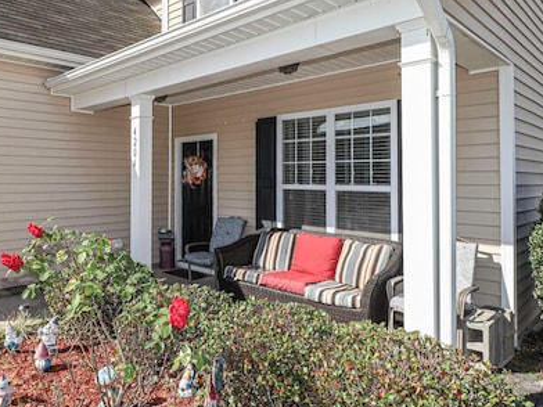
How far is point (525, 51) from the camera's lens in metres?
5.09

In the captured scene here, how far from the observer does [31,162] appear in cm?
562

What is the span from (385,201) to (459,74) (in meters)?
1.55

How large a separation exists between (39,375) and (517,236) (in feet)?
15.3

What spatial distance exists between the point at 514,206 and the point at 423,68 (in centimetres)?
222

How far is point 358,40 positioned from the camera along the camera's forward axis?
336 cm

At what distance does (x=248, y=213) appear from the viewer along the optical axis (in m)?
6.60

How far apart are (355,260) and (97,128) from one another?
4369 mm

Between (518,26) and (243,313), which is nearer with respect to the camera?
(243,313)

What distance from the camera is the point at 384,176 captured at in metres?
5.26

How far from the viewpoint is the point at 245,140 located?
6.59 meters

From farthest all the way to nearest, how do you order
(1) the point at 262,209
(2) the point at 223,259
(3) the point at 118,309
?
(1) the point at 262,209
(2) the point at 223,259
(3) the point at 118,309

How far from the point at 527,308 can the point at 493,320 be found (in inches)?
53.9

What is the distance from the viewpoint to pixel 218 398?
222cm

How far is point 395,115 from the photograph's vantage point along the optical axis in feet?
16.9

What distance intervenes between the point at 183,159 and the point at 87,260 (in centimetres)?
493

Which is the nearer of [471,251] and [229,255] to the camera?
[471,251]

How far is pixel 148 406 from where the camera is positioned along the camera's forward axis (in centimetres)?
295

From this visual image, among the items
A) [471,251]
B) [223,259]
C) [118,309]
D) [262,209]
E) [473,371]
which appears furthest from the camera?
[262,209]

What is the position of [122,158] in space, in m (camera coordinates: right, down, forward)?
(-2.49, -0.75, 6.81)

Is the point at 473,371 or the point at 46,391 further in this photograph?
the point at 46,391

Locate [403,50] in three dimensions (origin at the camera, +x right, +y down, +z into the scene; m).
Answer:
(0.88, -1.05, 3.06)

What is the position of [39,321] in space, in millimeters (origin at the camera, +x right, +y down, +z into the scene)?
(-2333, 1197, 4051)
